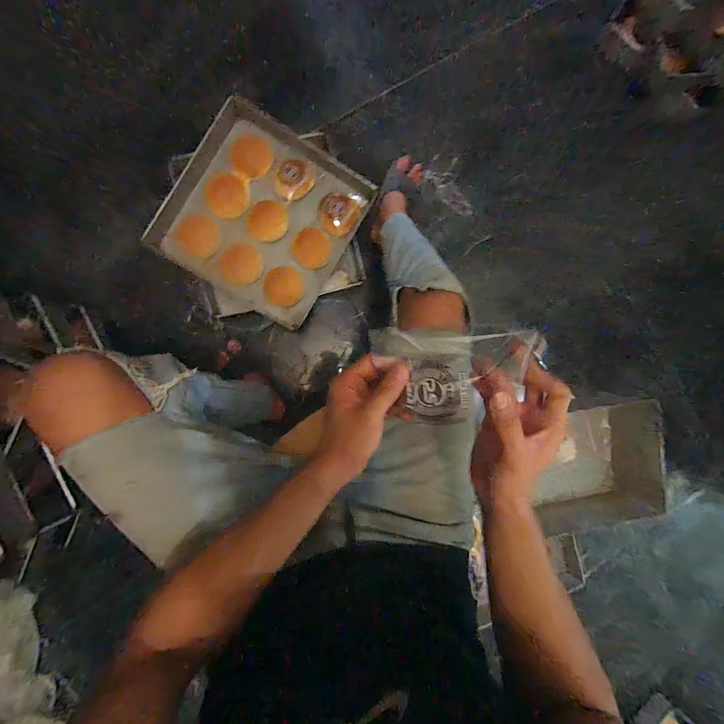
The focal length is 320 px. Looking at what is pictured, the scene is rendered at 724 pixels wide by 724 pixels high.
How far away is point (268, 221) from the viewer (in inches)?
31.72

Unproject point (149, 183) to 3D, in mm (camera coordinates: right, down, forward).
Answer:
(-466, -392, 699)

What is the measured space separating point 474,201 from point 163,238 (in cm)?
81.3

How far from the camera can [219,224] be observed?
78.6cm

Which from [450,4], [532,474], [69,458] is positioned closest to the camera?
[532,474]

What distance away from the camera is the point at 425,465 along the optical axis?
0.452 metres

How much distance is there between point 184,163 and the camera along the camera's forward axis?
743 mm

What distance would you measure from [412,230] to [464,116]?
40.2 centimetres

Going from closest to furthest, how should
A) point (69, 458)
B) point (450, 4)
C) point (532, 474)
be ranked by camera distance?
1. point (532, 474)
2. point (69, 458)
3. point (450, 4)

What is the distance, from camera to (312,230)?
0.814 m

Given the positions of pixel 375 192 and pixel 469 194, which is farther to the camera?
pixel 469 194

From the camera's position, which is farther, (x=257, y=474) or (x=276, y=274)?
(x=276, y=274)

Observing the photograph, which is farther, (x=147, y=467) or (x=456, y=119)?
(x=456, y=119)

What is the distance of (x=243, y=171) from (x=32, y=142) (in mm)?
374

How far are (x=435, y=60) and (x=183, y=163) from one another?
0.662 metres

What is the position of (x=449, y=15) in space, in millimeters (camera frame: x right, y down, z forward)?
(199, -793, 730)

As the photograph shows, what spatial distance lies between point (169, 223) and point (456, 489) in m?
0.826

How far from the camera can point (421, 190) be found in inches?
36.12

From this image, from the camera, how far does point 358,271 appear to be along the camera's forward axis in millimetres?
882

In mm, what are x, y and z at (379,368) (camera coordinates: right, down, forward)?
(18, 6, 321)

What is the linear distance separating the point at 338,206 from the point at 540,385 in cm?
65.1

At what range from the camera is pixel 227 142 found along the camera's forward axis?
2.533ft

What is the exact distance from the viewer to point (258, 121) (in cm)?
78.2
